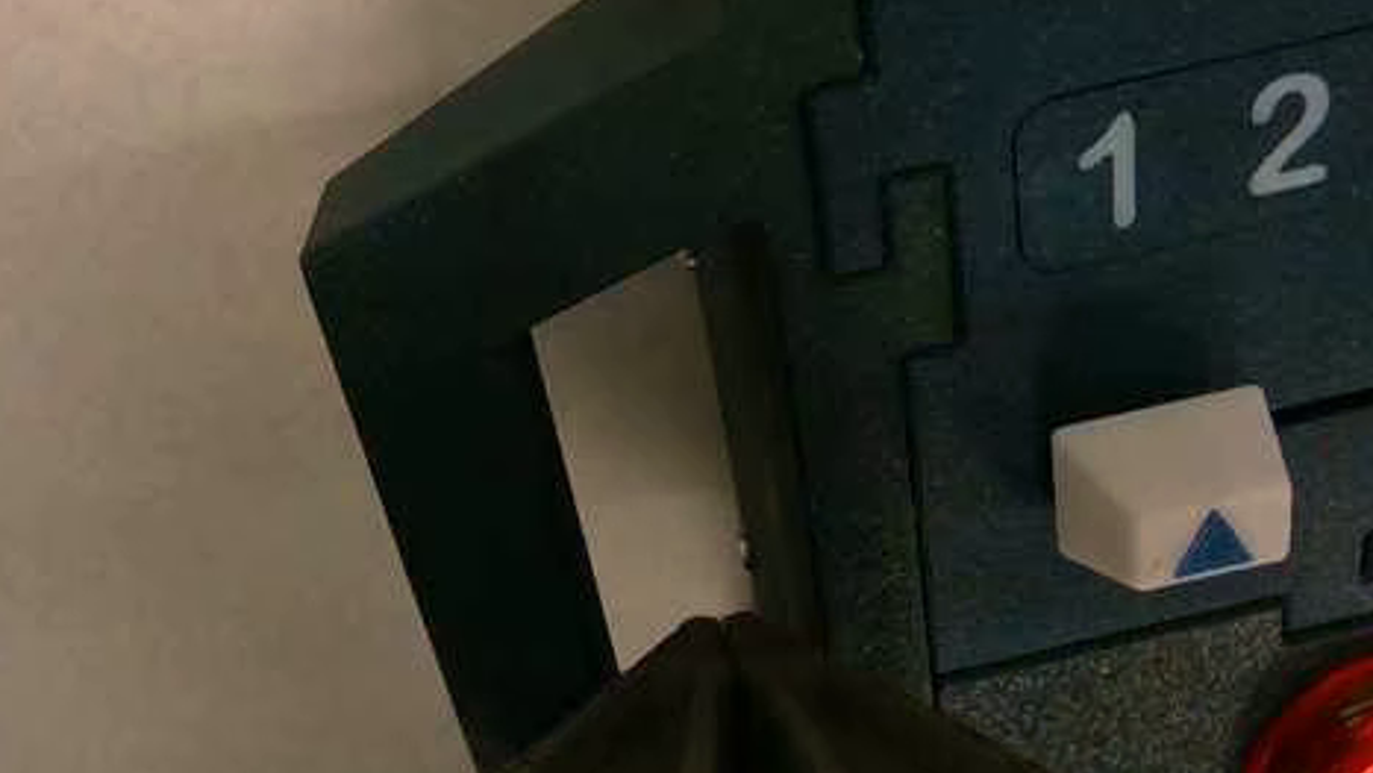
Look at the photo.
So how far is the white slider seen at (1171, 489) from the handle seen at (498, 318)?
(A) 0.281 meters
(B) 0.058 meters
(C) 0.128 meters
B
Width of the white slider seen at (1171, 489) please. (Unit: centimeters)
2.0 centimeters
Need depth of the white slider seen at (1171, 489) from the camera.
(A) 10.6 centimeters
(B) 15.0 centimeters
A
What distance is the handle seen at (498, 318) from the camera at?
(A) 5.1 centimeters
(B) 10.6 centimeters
B
